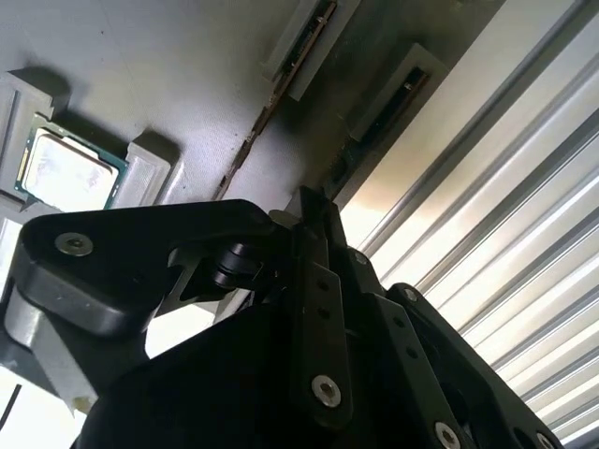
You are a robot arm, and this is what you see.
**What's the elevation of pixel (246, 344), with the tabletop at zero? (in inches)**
3.8 in

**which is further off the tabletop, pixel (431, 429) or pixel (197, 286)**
pixel (431, 429)

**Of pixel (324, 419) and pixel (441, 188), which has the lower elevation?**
pixel (441, 188)

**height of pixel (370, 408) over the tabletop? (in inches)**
4.1 in

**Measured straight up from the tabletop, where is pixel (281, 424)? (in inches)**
4.5 in

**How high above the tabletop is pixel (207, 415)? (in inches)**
4.4 in

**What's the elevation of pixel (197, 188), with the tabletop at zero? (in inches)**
0.0 in

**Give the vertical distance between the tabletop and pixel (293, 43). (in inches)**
0.8 in

